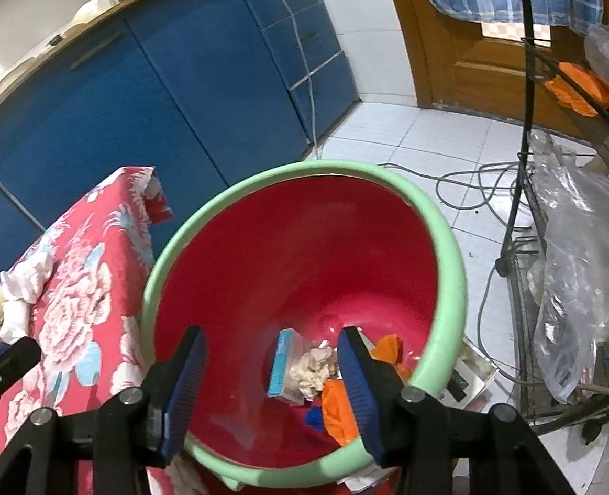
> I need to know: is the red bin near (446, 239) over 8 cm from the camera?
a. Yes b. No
a
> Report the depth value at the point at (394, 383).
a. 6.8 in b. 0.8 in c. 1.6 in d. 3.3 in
d
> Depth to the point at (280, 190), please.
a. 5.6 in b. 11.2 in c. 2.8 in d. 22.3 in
b
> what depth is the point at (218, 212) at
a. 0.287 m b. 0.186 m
a
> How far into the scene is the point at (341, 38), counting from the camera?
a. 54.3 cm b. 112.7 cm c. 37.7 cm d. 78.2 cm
b
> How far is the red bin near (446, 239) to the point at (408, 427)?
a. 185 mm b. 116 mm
b
